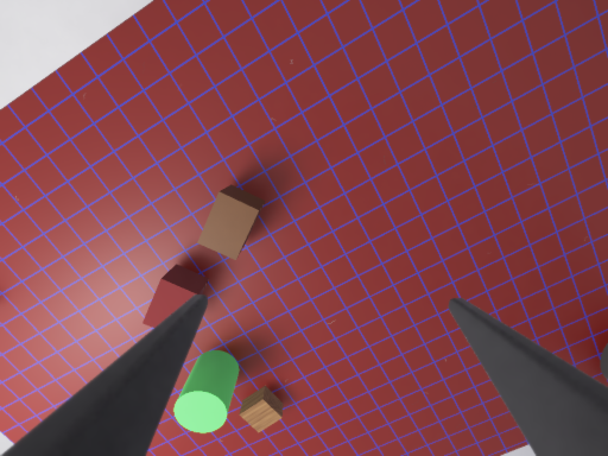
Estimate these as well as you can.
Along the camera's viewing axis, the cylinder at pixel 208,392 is 28 cm out.
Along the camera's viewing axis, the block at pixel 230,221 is 24 cm out.
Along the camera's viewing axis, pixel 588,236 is 30 cm out.
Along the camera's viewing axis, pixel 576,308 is 32 cm out.
